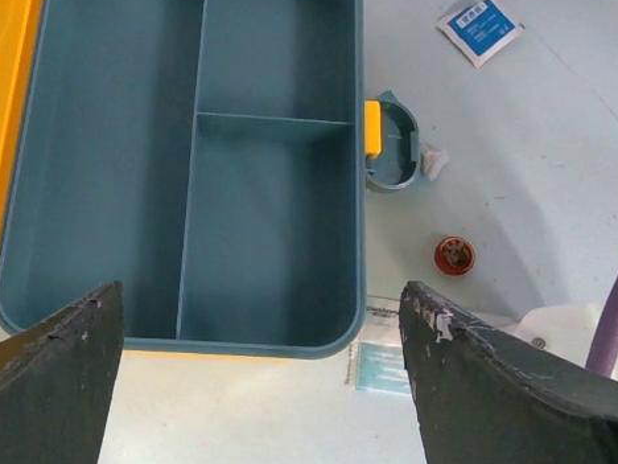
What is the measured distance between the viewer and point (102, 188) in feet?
0.859

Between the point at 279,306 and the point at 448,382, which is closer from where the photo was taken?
the point at 448,382

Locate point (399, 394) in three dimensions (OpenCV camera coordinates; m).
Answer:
(0.056, 0.102, 0.362)

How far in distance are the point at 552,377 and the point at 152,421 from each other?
0.968 ft

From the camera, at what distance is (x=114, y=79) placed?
277 millimetres

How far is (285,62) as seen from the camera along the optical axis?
0.295 m

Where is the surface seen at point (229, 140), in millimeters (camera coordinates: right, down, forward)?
(-39, -44, 275)

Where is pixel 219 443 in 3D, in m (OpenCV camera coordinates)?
(-0.054, 0.127, 0.339)

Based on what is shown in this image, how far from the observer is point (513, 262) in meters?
0.399

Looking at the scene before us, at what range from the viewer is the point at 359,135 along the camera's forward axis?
26.3cm

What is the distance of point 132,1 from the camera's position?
0.291 meters

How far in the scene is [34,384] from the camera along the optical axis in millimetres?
90

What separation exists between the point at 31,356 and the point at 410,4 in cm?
42.3

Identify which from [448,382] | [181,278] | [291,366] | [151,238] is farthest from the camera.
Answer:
[291,366]

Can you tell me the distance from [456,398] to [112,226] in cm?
19.4

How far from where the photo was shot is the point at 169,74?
0.918ft

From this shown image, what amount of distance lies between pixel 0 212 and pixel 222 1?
0.510 feet

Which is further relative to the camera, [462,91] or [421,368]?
[462,91]

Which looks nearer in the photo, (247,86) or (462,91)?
(247,86)

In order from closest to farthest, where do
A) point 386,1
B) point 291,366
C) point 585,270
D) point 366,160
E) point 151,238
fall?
point 151,238 → point 366,160 → point 291,366 → point 585,270 → point 386,1

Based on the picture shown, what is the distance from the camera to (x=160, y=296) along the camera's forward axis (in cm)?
25.0

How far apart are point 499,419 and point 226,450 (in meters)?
0.280

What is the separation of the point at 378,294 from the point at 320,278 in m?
0.123
